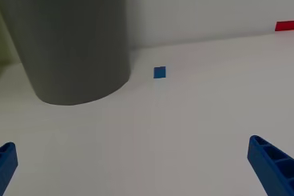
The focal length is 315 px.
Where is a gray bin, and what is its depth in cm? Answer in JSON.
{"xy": [66, 21], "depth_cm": 38.9}
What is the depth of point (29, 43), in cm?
41.1
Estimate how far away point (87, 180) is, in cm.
31.2
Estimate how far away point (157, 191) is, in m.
0.290
